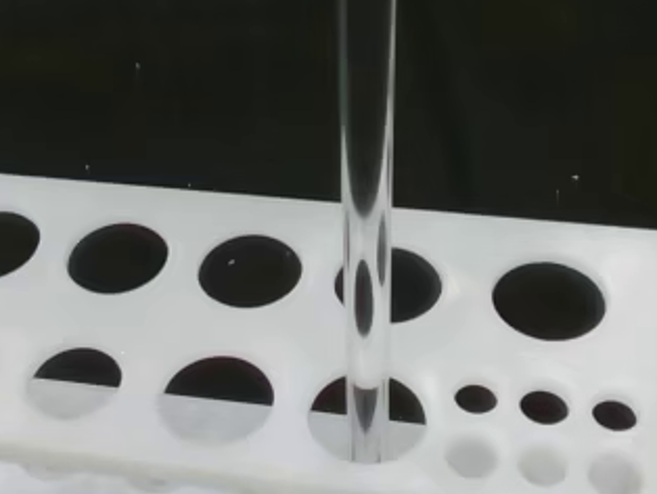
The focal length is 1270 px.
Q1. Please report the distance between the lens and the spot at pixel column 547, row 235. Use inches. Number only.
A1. 10.5

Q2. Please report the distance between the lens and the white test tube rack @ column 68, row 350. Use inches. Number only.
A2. 9.9

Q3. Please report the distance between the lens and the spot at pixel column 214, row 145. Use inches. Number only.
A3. 16.4

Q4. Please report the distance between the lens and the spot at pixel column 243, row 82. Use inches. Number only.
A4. 17.2

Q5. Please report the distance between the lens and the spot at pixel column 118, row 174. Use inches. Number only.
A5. 16.1

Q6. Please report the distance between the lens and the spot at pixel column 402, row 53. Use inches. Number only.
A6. 17.6

